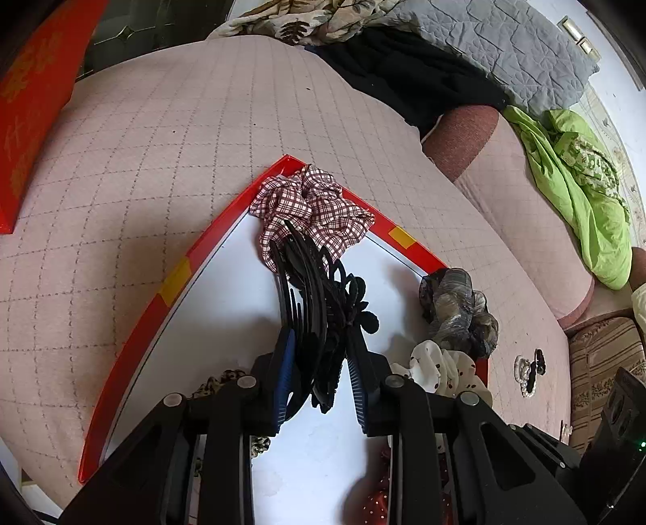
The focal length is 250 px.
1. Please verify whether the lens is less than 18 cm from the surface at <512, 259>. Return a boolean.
false
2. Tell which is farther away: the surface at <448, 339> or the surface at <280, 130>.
surface at <280, 130>
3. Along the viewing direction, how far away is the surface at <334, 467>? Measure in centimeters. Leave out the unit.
11.8
